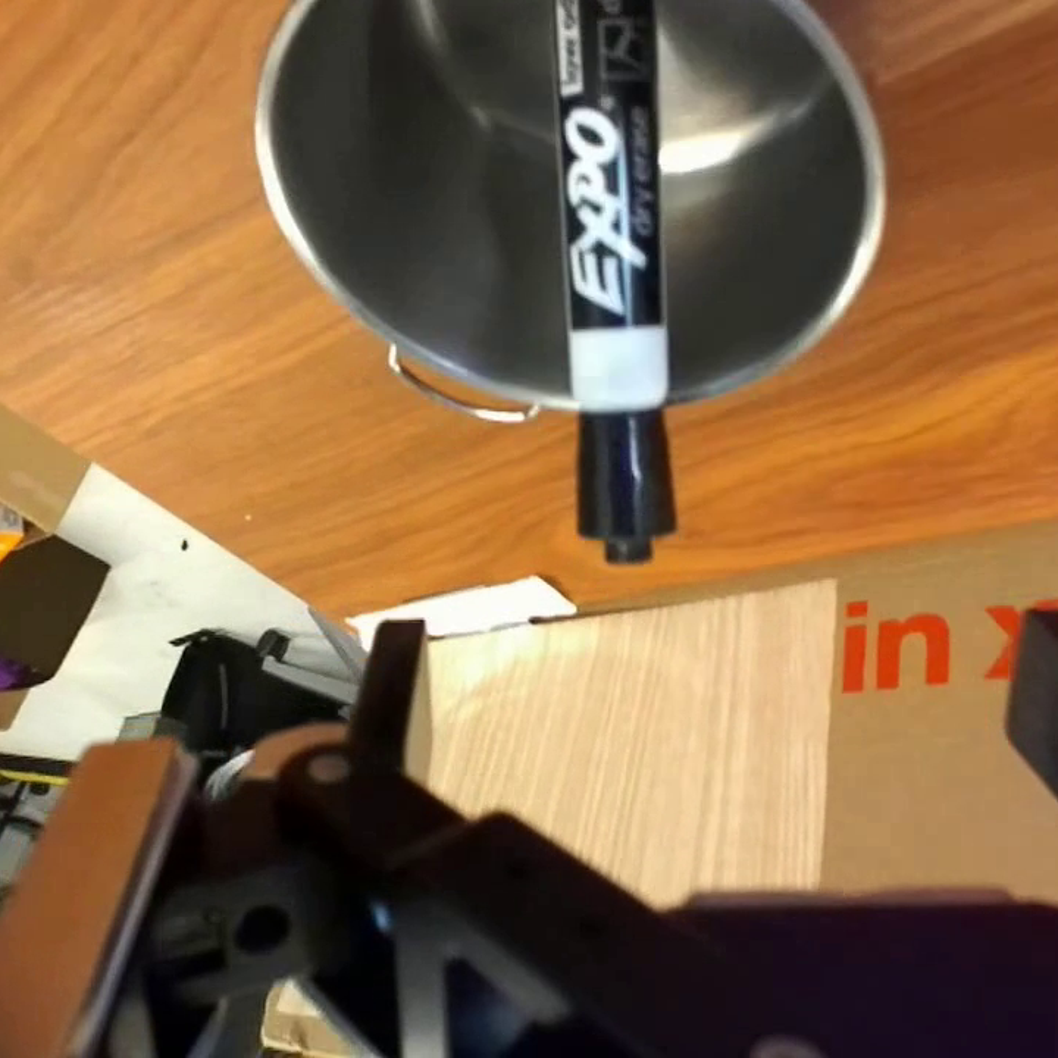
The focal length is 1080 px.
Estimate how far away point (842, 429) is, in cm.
30.8
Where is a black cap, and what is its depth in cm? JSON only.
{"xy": [626, 482], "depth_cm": 19.2}
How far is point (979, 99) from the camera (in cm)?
21.7
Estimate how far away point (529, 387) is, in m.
0.21
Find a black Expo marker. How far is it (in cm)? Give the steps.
Location: (632, 232)
Opposite edges: (565, 283), (661, 279)
Span in the image = √((661 − 565)² + (283 − 279)²) = 96 px
Actual span ≈ 1.6 cm
Distance from the camera = focal length × actual span / span in the image = 1080 × 1.6 / 96 = 18.0 cm
